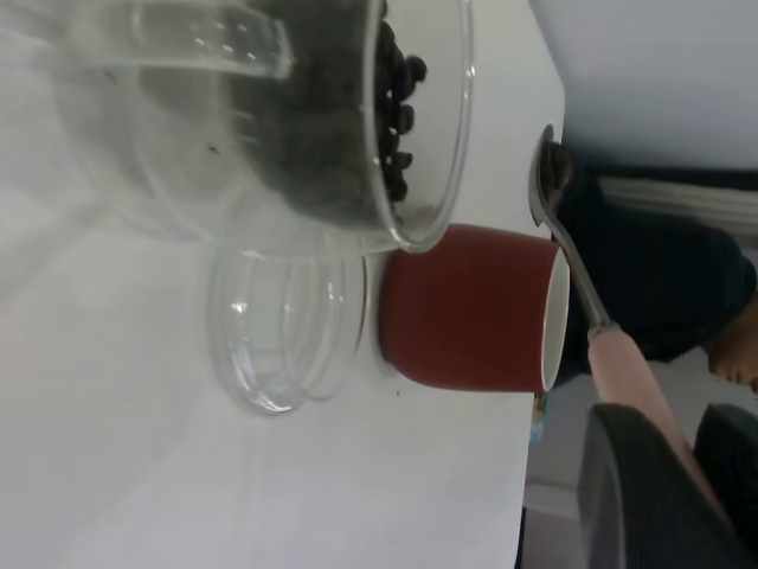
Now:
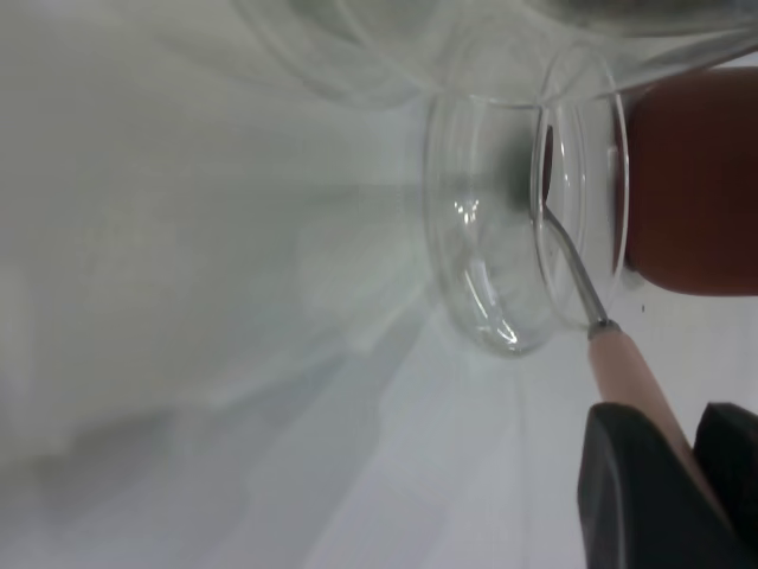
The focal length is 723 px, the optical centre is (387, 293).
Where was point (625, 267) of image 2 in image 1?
[382, 359]
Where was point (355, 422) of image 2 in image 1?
[128, 455]
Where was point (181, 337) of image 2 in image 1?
[6, 381]
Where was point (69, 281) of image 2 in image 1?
out of view
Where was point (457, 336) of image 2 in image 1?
[222, 400]
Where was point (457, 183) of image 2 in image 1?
[234, 289]
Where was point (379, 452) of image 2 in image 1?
[144, 480]
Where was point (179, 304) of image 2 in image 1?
[8, 358]
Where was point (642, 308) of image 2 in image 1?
[397, 393]
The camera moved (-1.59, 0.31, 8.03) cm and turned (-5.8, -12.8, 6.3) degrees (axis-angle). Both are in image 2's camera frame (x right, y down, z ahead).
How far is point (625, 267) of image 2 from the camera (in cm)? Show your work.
In image 1: (382, 359)
Lens distortion: small
With the camera's turn undone = (382, 359) rotated by (5.8, 12.8, -6.3) degrees = (549, 277)
Parallax in x = 549 - 625 = -76 px
Pixels from centre = 549 - 387 = 162 px
Depth = (focal length * move right - pixels from centre * move ahead) / parallax = (723 * (-1.59) - 162 * 8.03) / (-76) = (-1149.57 - 1300.86) / (-76) = -2450.43 / (-76) = 32.2 cm
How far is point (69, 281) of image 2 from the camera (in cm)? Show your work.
In image 1: out of view, so can't triangulate
Depth ≈ 10.4 cm
